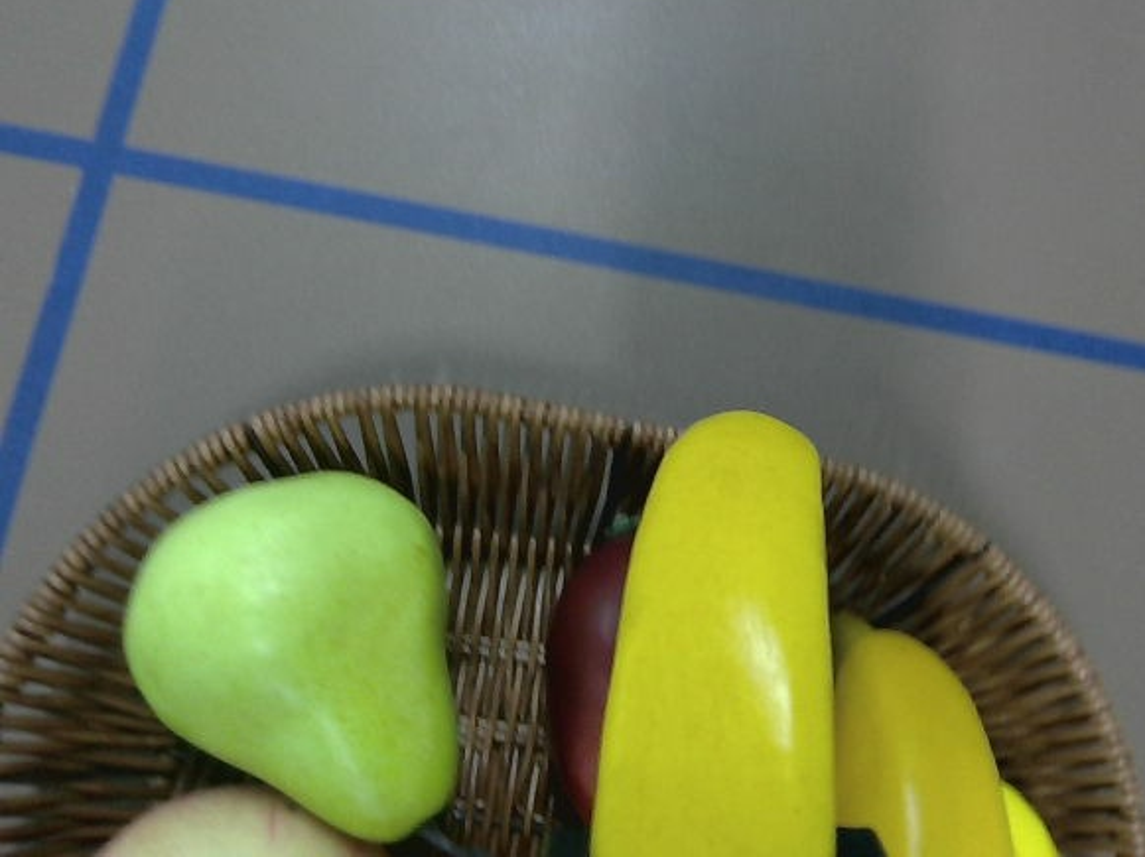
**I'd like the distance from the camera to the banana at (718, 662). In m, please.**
0.151 m.

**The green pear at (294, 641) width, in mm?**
73 mm.

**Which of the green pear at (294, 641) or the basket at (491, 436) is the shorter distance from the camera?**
The green pear.

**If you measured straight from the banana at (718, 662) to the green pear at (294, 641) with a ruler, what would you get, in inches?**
4.2 in.

